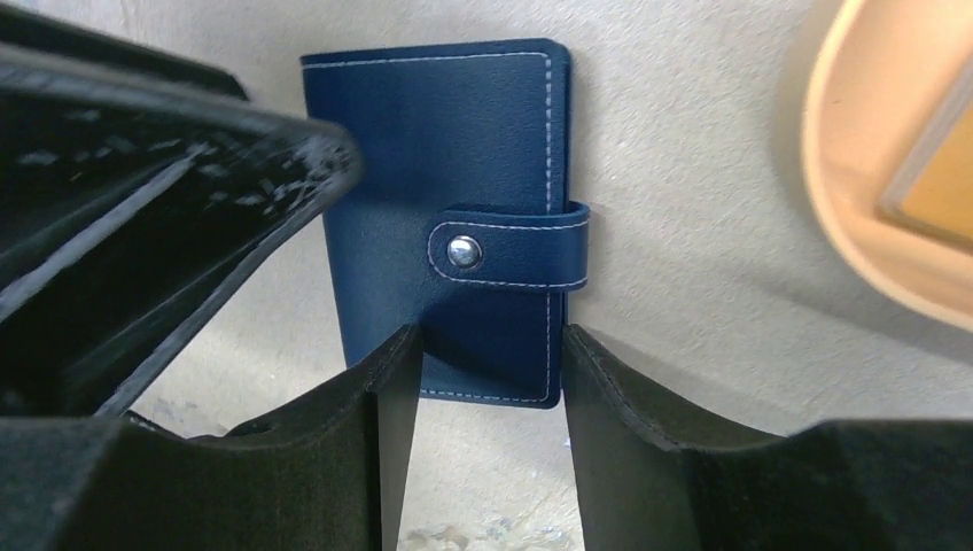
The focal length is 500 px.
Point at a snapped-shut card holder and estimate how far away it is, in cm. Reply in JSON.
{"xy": [459, 150], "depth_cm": 13.0}
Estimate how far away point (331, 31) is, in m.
0.15
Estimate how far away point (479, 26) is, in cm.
13.5
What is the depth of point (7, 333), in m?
0.08
